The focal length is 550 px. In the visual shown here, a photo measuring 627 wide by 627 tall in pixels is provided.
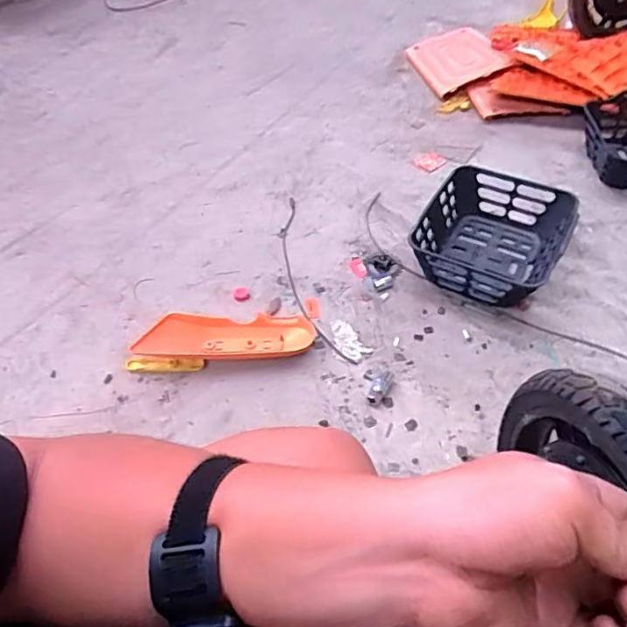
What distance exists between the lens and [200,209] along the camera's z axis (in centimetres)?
137.8

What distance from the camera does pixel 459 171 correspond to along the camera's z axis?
4.310 ft

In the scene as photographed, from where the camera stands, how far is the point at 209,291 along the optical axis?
119.7 cm

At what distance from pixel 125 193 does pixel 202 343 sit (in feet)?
1.85

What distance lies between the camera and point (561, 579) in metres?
0.26

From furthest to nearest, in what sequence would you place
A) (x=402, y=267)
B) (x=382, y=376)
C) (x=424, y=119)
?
(x=424, y=119)
(x=402, y=267)
(x=382, y=376)

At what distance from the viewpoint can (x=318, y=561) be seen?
0.825 feet

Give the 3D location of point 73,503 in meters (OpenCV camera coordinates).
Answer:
(-0.128, 0.101, 0.291)

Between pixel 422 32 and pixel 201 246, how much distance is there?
152.8 cm

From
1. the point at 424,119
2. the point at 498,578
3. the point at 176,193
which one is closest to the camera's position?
the point at 498,578

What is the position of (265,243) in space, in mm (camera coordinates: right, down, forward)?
(-116, -169, 1304)

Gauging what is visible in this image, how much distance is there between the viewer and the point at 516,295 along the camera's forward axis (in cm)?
111.7

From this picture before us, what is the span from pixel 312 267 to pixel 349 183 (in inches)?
12.83

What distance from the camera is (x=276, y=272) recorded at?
1.23 meters

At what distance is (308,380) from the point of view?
1058 millimetres

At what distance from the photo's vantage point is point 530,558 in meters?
0.23

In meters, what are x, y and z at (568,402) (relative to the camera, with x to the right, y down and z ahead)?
(0.275, 0.096, 0.612)

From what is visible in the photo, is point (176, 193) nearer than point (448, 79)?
Yes

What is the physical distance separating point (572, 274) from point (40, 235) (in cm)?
124.4

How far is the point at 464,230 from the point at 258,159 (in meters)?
0.59

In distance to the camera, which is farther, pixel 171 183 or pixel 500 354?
pixel 171 183

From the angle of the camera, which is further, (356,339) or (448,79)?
(448,79)

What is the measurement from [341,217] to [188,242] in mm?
390
